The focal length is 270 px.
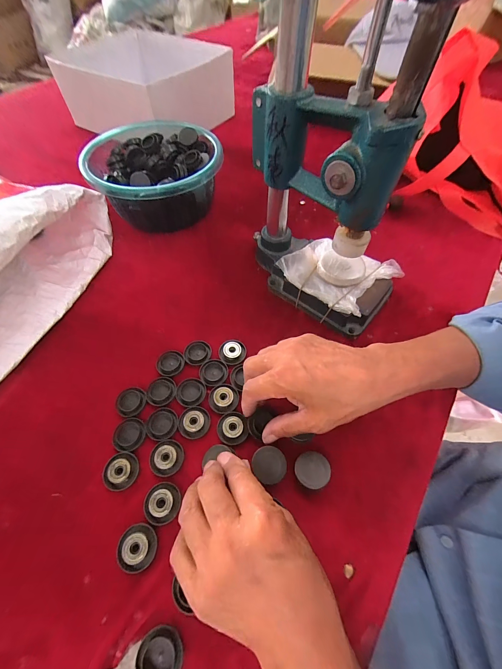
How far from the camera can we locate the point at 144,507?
0.242 metres

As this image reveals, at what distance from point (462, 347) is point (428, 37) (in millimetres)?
227

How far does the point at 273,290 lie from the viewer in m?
0.381

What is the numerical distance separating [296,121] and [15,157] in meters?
0.659

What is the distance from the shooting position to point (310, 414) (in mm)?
232

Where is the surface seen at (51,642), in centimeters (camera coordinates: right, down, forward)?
(-15.5, 23.9, 20.9)

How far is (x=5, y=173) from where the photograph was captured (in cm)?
57.8

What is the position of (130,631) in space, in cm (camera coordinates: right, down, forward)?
(-9.3, 22.9, 20.8)

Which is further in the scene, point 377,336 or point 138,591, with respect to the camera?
point 377,336

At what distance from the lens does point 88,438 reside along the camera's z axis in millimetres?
288

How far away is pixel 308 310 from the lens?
360 mm

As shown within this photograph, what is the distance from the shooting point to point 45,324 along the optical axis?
33.9 cm

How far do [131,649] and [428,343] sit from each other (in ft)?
1.140

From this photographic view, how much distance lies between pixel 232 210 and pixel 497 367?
43.3 centimetres

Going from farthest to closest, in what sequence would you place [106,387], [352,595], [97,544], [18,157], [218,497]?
1. [18,157]
2. [106,387]
3. [97,544]
4. [352,595]
5. [218,497]

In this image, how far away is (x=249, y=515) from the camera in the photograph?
0.584ft

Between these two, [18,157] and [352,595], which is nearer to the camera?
[352,595]

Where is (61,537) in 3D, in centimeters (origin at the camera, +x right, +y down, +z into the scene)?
(-17.0, 18.3, 24.3)

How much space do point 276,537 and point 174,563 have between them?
0.082 m

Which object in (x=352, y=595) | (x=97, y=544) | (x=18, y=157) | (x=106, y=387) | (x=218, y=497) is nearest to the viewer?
(x=218, y=497)

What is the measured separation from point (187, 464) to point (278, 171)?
0.319m

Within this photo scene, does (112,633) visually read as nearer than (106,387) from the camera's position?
Yes

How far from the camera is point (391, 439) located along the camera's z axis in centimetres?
28.0
